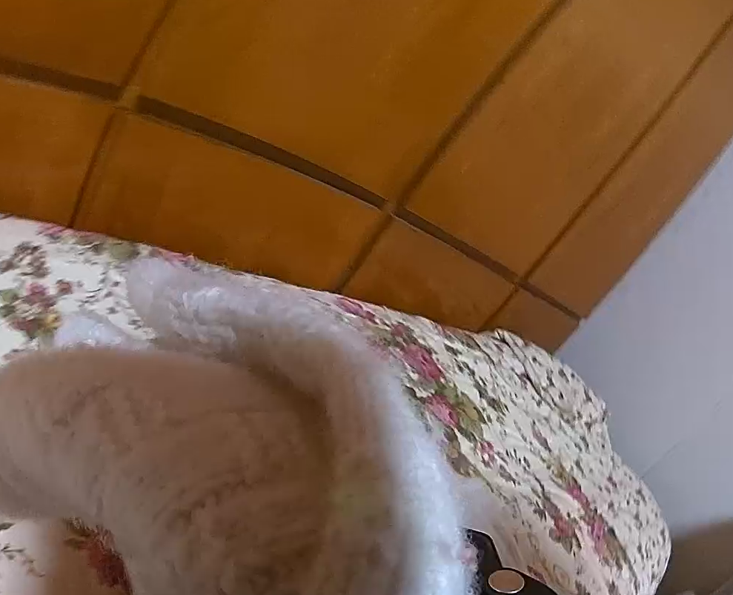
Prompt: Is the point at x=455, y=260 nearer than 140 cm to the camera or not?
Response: yes

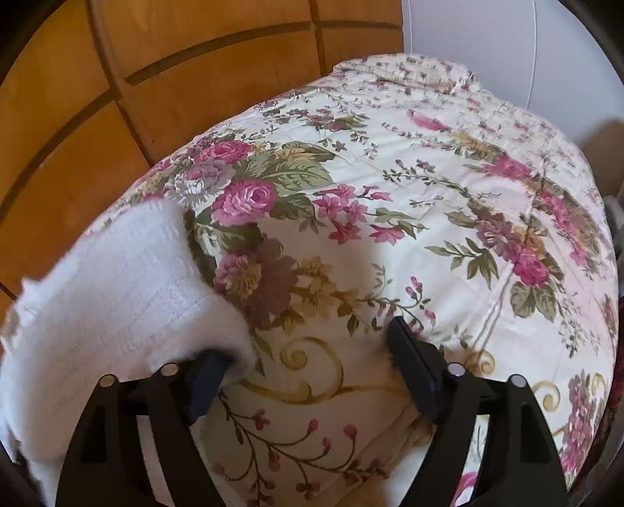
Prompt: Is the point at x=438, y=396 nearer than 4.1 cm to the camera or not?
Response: no

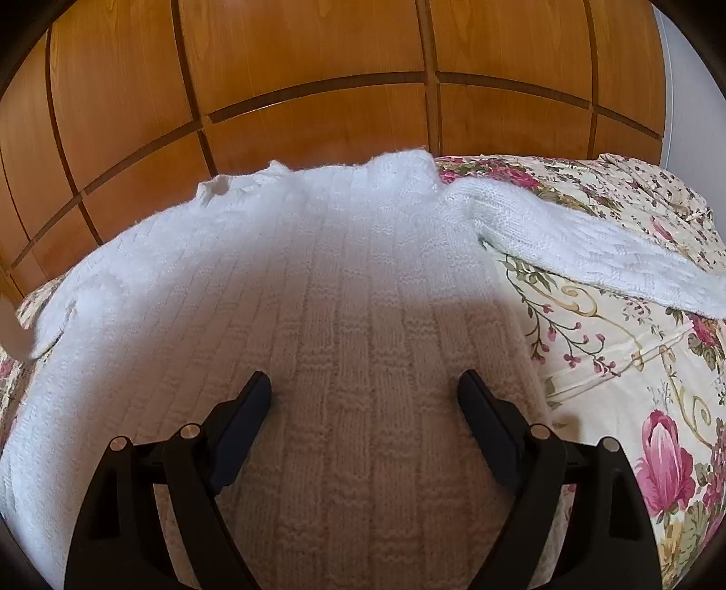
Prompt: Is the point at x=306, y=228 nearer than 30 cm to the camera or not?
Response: yes

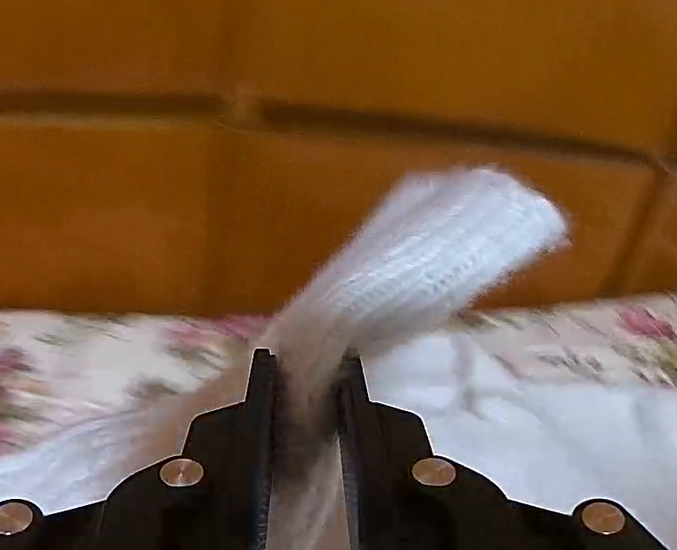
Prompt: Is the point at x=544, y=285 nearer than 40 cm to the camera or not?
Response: no

